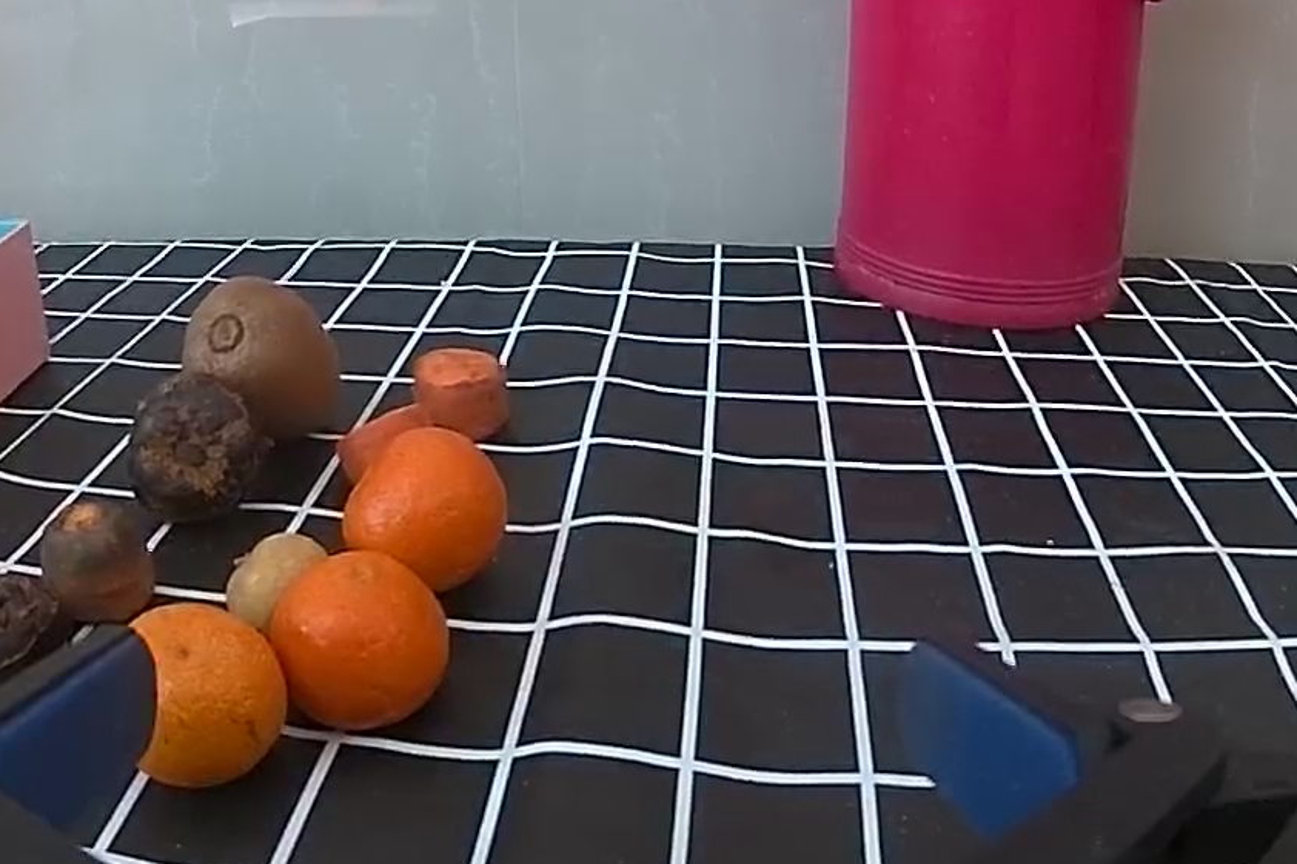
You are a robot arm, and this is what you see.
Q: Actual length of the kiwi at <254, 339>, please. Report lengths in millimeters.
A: The object referred to as the kiwi at <254, 339> is roughly 56 millimeters long.
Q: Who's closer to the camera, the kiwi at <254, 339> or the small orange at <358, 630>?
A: From the camera's viewpoint, the closer of the kiwi at <254, 339> and the small orange at <358, 630> is the small orange.
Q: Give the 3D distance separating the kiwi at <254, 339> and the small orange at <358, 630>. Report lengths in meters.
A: The distance separating the kiwi at <254, 339> and the small orange at <358, 630> is roughly 0.134 meters.
